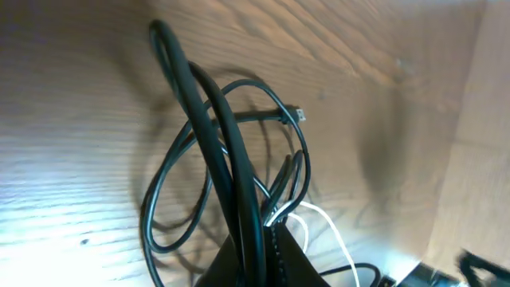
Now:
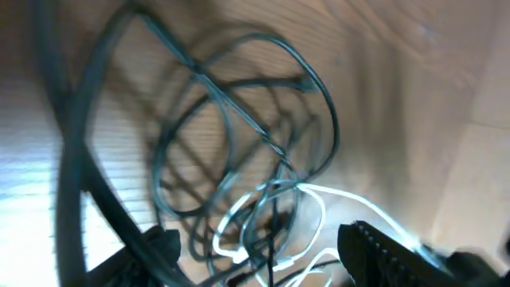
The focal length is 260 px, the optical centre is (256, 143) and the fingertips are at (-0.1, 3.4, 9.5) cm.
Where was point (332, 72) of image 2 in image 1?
[316, 106]
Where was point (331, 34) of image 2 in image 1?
[313, 73]
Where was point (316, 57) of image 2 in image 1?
[300, 93]
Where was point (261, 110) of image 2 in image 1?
[251, 144]
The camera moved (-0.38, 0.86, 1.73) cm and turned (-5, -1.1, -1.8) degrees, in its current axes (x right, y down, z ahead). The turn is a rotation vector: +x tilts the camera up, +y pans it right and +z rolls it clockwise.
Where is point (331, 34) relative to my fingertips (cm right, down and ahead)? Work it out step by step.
Match in image 1: (313, 73)
Lens distortion: small
With the camera's turn undone = (313, 73) rotated by (5, 1.1, 1.8) degrees = (323, 50)
Shift in y = 50 - 34 = 16 px
Pixels from centre = 50 - 143 = -93 px
Depth = (focal length * move down - pixels from centre * move ahead) / shift = (260 * 0.86 - (-93) * 1.73) / 16 = (223.6 - (-160.89)) / 16 = 384.49 / 16 = 24.0 cm
Right of the camera = (x - centre x) * depth / focal length = (331 - 256) * 24.0 / 260 = 6.9 cm
Down from the camera = (y - centre y) * depth / focal length = (34 - 143) * 24.0 / 260 = -10.1 cm
Offset = (right, down, depth) - fingertips = (6.9, -10.1, 24.0) - (-0.1, 3.4, 9.5) = (7.0, -13.5, 14.5) cm
If I closed now, would that point be between the fingertips? no
